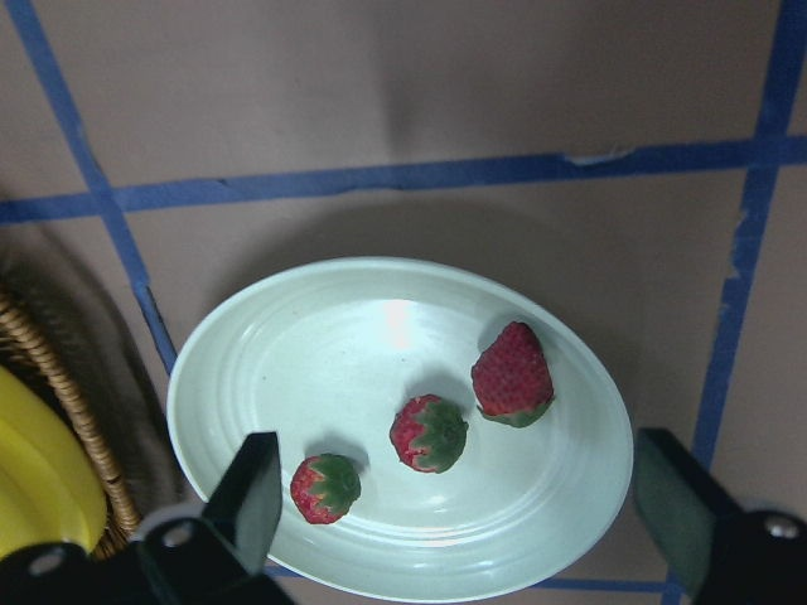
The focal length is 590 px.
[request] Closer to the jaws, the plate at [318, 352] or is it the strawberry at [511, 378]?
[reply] It's the strawberry.
